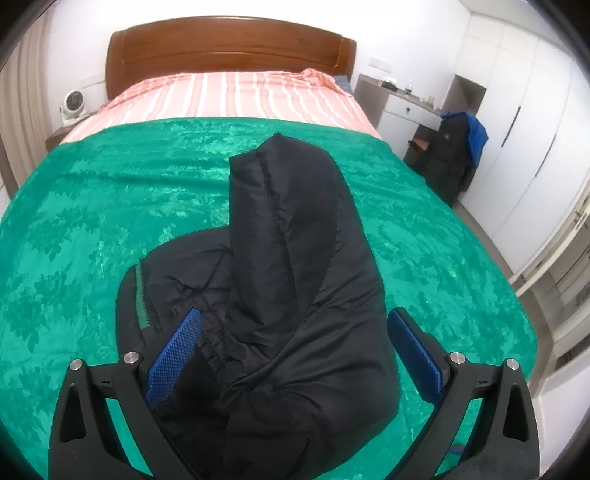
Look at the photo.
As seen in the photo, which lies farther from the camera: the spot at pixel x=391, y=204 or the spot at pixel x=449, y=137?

spot at pixel x=449, y=137

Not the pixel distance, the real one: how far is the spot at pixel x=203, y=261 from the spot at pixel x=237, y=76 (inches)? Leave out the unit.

50.4

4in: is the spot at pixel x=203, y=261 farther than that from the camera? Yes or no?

yes

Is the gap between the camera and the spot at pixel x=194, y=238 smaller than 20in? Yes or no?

yes

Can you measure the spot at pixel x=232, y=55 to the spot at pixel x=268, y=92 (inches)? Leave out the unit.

16.3

